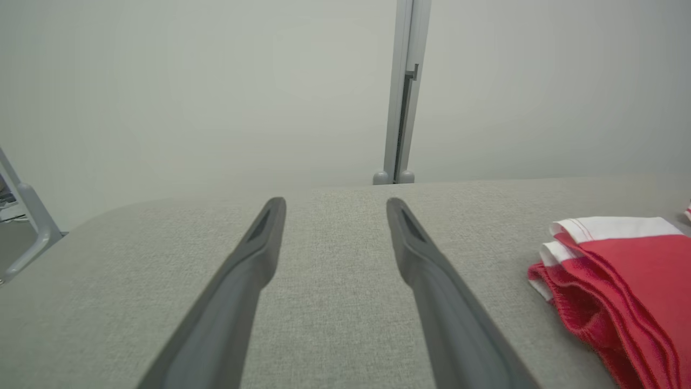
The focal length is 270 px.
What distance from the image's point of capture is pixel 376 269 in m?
0.240

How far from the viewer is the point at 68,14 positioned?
498 mm

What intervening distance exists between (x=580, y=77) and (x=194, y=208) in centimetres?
85.1

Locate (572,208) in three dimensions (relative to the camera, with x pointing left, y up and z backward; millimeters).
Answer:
(-286, -29, -323)

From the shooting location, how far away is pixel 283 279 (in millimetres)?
235

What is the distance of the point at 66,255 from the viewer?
0.283m

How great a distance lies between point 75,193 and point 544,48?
124.8 centimetres

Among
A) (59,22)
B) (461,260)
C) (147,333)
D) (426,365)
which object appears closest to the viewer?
(426,365)

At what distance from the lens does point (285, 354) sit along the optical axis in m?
0.179

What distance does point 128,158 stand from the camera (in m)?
0.662

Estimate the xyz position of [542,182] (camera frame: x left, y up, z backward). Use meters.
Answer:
(-0.304, 0.005, -0.400)

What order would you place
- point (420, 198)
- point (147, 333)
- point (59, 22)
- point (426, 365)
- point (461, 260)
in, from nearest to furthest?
point (426, 365) < point (147, 333) < point (461, 260) < point (420, 198) < point (59, 22)

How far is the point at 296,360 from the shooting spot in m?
0.175

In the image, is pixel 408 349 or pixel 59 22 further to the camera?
pixel 59 22

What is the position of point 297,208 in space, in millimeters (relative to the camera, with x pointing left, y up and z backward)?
(61, -29, -342)

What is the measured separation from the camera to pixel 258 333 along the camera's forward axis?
192mm

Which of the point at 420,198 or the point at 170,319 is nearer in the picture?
the point at 170,319

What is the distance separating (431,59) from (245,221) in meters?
0.515

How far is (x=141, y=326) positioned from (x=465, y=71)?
689mm

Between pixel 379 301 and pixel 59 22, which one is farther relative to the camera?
pixel 59 22

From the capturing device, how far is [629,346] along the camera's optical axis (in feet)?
0.439

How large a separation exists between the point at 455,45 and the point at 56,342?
0.729 m

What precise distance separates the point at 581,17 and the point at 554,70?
113mm
